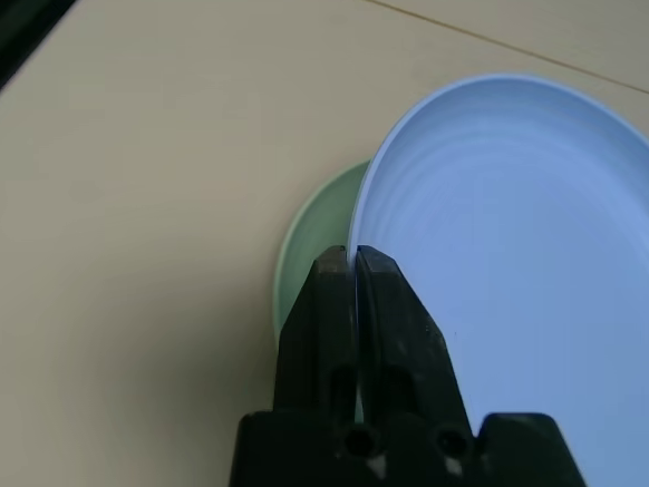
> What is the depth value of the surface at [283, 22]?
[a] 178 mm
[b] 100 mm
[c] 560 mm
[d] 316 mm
[d]
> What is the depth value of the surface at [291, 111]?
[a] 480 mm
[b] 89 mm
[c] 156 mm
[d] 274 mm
[d]
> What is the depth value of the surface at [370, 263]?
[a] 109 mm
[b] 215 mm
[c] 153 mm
[a]
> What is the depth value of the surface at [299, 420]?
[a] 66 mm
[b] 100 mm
[a]
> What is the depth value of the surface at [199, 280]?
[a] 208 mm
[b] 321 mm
[a]
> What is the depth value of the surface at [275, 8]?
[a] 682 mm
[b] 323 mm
[b]
